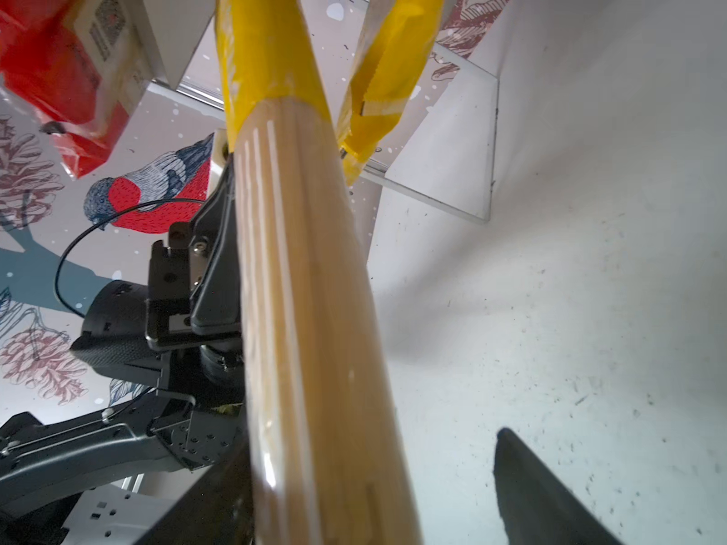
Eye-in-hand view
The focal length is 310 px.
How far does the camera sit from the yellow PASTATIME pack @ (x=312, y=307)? Roughly 7.3 cm from the viewpoint.
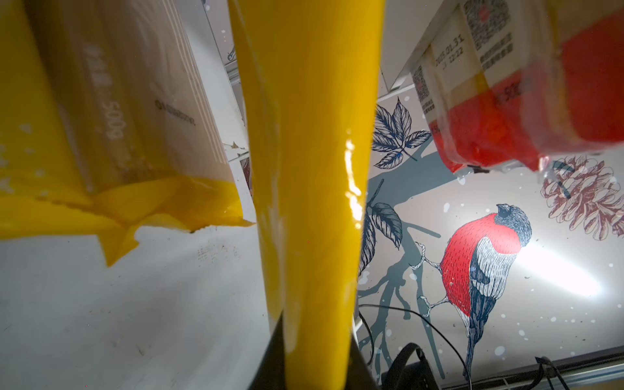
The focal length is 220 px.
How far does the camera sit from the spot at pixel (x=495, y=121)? Roughly 11.5 cm from the viewpoint.
